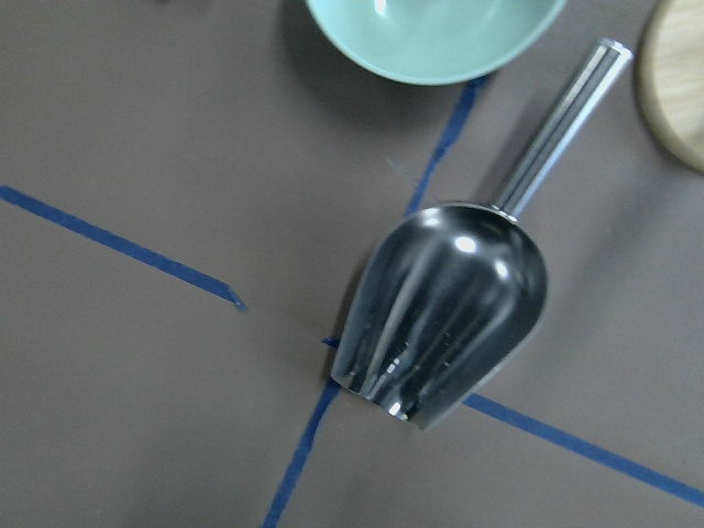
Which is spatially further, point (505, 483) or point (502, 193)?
point (505, 483)

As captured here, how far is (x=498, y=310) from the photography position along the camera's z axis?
29.1 cm

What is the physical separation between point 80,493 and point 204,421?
11.2cm

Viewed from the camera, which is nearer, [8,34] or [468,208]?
[468,208]

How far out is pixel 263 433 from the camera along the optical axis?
13.58 inches

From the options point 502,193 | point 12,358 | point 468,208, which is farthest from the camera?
point 12,358

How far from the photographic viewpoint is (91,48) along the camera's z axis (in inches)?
12.53

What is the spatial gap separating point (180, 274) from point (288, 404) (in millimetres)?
112

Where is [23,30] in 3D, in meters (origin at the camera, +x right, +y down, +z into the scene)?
(-0.209, -0.147, 0.321)

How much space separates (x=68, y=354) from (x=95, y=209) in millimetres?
103

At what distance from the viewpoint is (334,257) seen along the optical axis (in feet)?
1.06

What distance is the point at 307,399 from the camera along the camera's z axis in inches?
13.32

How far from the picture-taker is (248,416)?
0.34 metres

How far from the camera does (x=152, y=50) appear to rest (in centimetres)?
31.5

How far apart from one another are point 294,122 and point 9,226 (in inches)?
8.11

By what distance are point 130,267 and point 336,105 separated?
172mm

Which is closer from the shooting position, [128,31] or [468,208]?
[468,208]

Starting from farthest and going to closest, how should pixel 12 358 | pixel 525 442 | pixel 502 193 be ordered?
pixel 12 358 > pixel 525 442 > pixel 502 193

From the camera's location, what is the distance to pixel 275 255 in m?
0.33

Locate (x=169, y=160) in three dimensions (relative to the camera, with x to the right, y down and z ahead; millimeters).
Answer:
(-117, -65, 324)

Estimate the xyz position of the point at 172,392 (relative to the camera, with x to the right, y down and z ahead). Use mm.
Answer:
(-124, 89, 347)

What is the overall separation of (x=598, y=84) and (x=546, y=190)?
65 mm

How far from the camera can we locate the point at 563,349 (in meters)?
0.32
